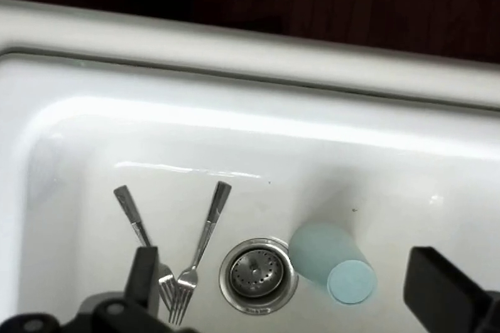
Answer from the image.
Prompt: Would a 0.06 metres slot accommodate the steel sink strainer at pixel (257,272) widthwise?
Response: No

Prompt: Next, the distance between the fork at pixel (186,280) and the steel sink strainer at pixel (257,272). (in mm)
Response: 107 millimetres

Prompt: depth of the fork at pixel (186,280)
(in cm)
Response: 65.9 centimetres

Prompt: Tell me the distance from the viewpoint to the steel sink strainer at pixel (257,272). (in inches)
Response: 26.9 inches

